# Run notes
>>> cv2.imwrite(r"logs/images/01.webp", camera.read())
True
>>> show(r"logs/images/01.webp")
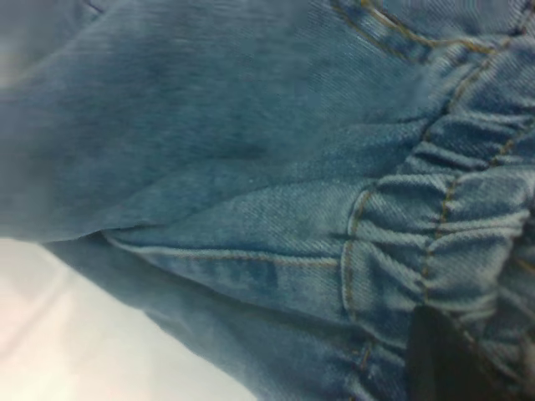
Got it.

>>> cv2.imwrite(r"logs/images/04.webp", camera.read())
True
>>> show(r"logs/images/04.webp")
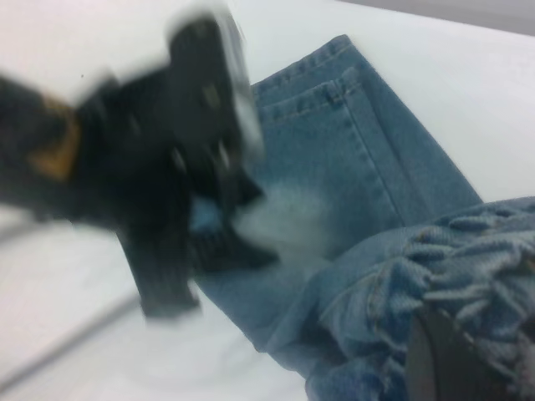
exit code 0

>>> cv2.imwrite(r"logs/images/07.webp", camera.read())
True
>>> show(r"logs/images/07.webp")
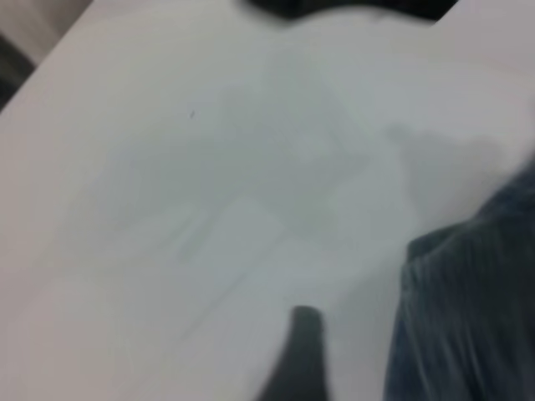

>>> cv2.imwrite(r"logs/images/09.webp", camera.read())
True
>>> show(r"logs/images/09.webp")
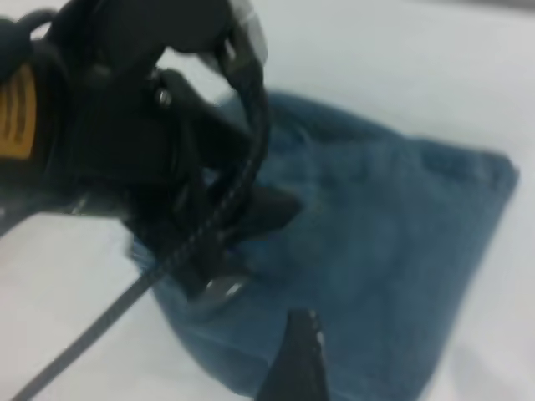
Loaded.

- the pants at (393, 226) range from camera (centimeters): 34.6
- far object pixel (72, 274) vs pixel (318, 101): pixel (72, 274)
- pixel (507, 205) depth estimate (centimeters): 34.0
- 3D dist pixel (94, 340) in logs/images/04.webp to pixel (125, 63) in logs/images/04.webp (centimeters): 31.6
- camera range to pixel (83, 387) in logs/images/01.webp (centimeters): 23.6
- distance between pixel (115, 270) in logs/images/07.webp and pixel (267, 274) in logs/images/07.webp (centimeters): 15.0
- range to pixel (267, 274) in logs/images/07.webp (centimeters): 33.4
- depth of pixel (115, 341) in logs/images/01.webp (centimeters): 23.5
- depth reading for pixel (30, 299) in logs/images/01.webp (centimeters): 26.2
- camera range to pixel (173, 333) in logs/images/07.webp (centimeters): 35.4
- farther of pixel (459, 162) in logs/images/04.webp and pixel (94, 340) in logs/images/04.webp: pixel (94, 340) in logs/images/04.webp
